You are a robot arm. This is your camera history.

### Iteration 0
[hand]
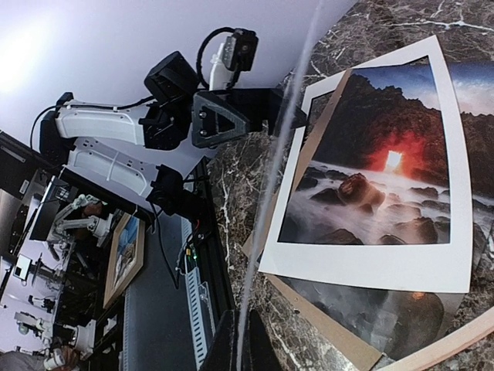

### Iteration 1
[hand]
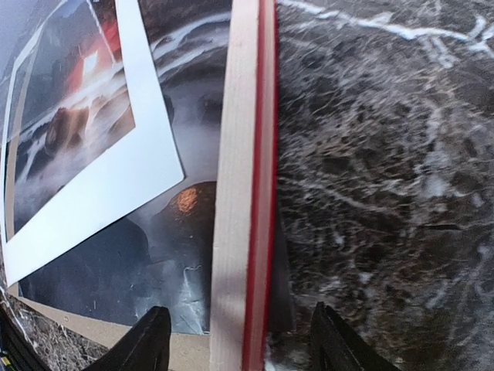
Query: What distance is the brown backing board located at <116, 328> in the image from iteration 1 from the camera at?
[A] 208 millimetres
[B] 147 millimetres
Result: B
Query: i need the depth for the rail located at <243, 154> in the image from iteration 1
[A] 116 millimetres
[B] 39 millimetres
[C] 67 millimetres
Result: A
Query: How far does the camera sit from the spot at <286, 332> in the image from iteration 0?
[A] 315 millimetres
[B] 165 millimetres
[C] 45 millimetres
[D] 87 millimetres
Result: A
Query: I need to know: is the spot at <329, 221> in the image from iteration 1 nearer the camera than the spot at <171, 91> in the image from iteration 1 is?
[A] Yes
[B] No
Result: A
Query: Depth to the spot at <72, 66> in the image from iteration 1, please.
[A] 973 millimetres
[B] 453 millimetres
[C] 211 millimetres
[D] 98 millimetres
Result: C
